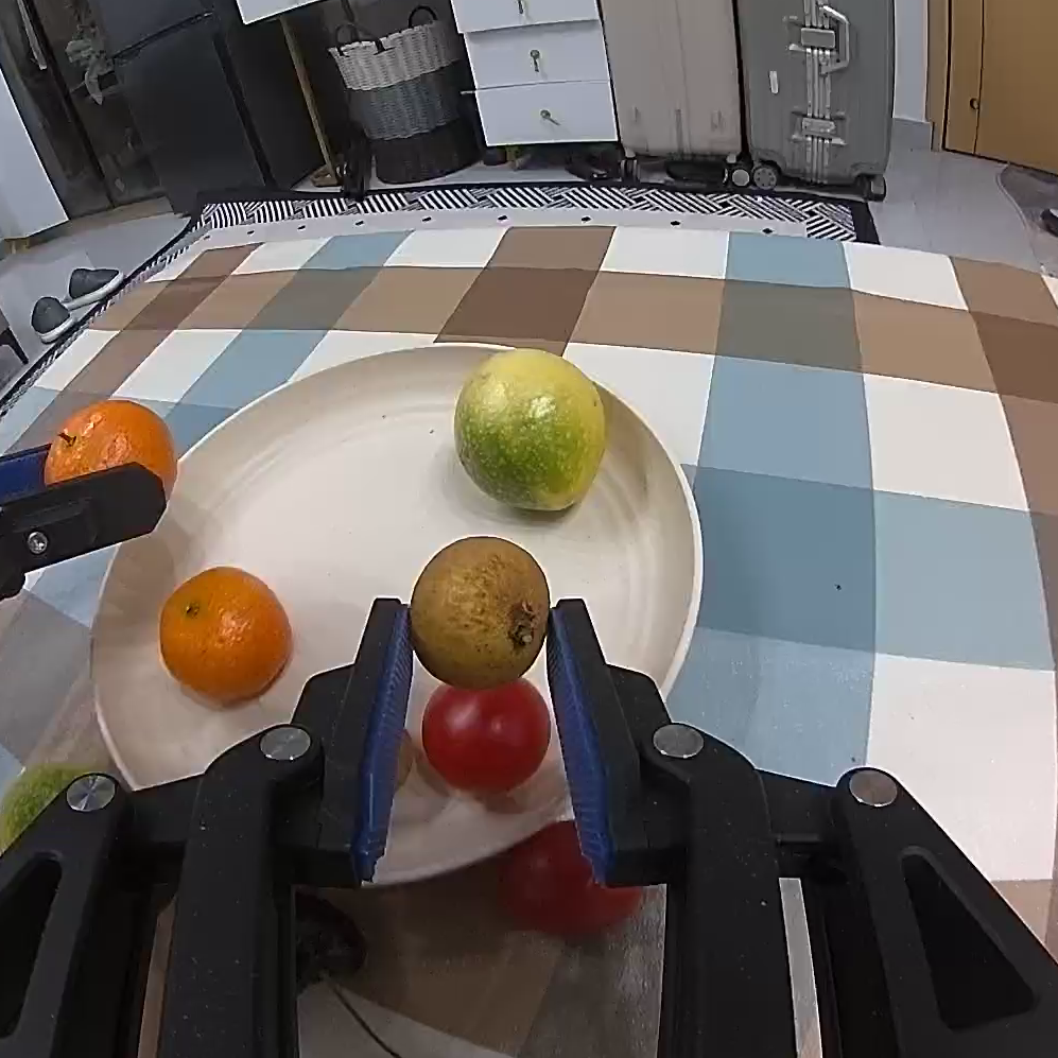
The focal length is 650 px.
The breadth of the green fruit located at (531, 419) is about 5 centimeters.
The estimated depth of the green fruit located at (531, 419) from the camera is 21 centimeters.
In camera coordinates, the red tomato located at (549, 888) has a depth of 13 centimeters.
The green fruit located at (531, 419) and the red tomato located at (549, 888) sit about 14 centimeters from each other.
